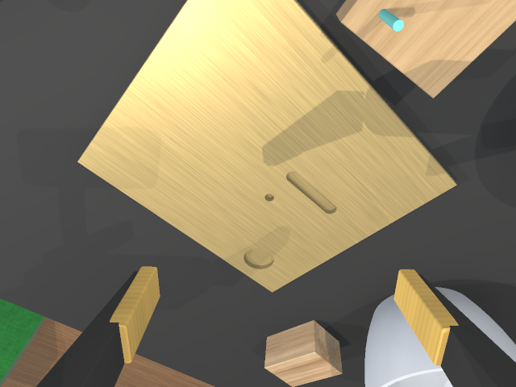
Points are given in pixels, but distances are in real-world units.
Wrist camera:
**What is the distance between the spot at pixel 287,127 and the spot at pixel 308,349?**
23cm

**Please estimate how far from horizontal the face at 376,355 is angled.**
82°

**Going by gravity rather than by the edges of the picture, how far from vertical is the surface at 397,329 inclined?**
12°

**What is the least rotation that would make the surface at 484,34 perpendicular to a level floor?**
90°

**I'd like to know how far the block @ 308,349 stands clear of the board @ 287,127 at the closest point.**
7cm

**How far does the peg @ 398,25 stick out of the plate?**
3cm

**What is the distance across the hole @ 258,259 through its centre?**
3cm

